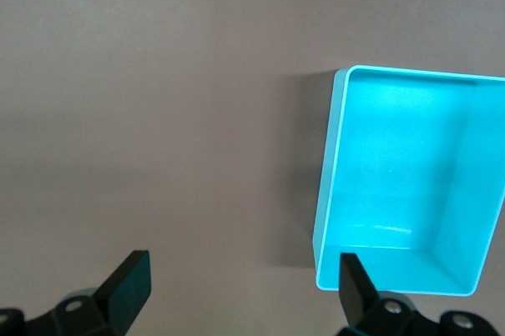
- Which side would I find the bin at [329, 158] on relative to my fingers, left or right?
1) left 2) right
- 2
